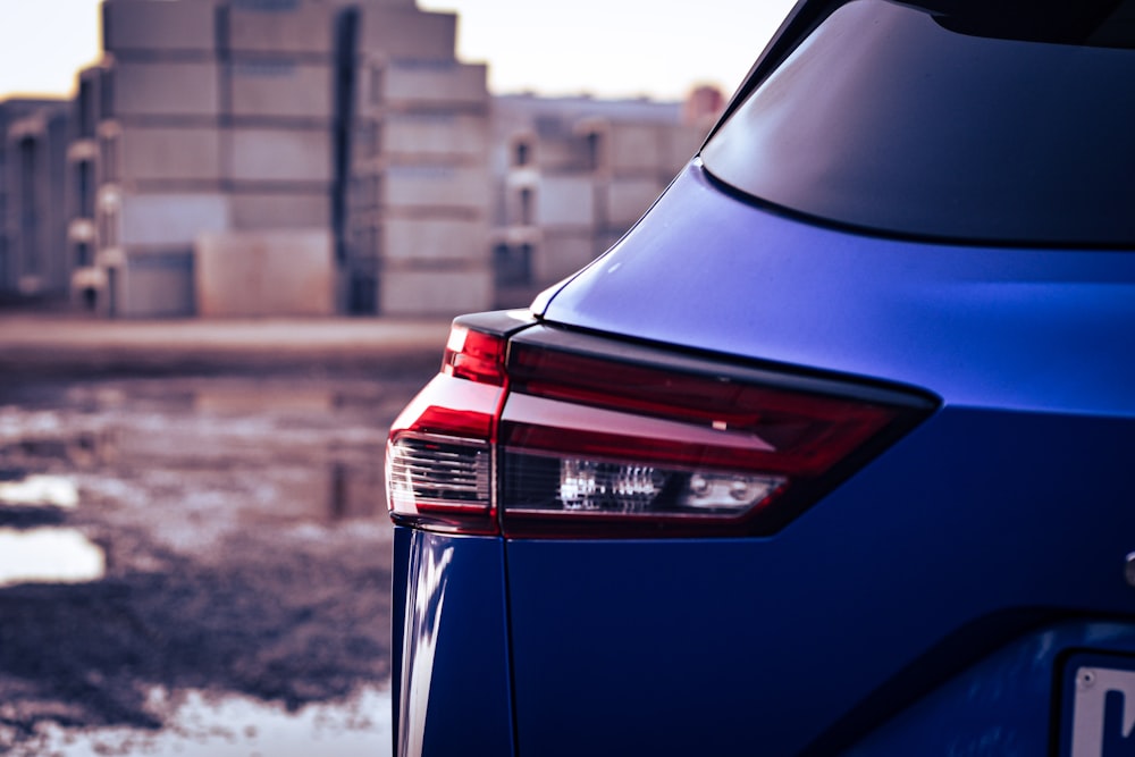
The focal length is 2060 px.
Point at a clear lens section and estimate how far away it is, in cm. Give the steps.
Pixel: (629, 487)
Edge pixels: (504, 480), (774, 494)
Span in pixels = √((774 - 504)² + (494 - 480)²) = 270 px
True span ≈ 25.0 cm
Distance = focal length × true span / span in pixels = 2060 × 25.0 / 270 = 190.7 cm
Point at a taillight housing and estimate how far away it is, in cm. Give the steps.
Pixel: (623, 436)
Edge pixels: (392, 440), (932, 409)
Span in pixels = √((932 - 392)² + (440 - 409)²) = 541 px
True span ≈ 50.0 cm
Distance = focal length × true span / span in pixels = 2060 × 50.0 / 541 = 190.4 cm
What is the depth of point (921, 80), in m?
1.935
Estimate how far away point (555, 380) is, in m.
1.917
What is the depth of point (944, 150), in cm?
192.2
